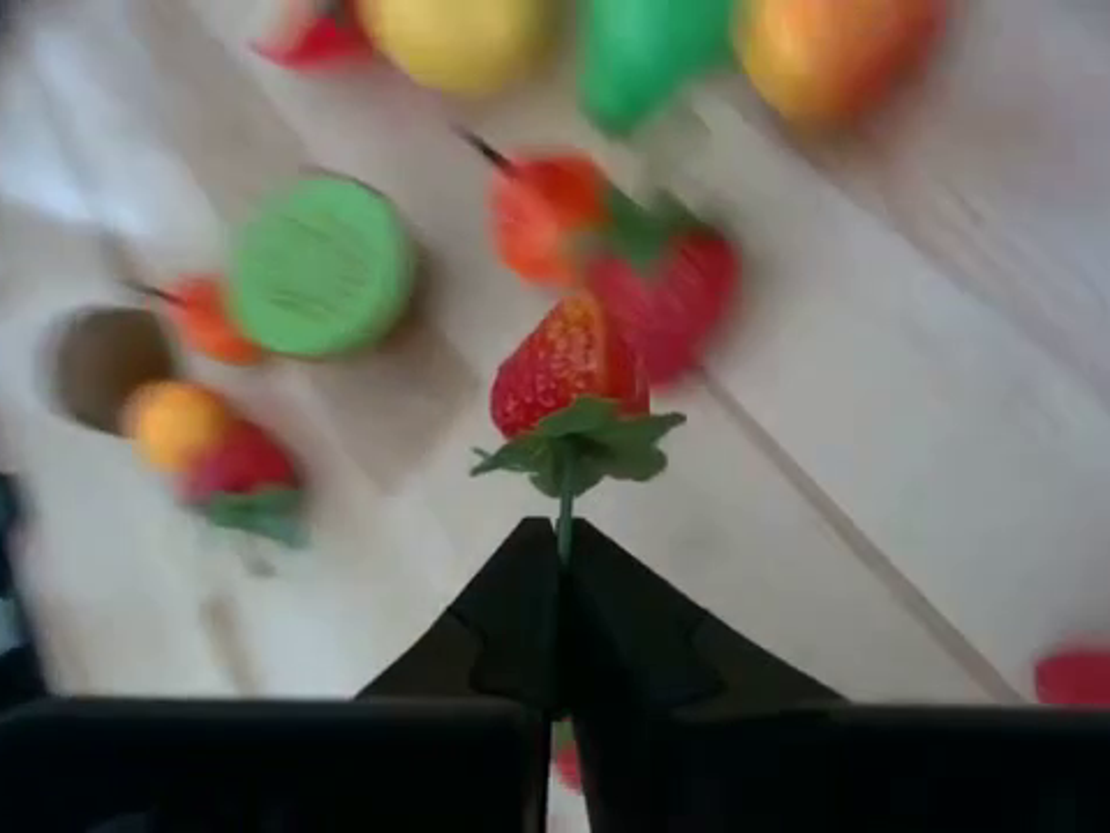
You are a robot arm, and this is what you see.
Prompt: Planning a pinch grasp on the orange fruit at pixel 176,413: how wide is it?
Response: 29 millimeters

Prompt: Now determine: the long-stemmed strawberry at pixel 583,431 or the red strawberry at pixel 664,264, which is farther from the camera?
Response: The red strawberry

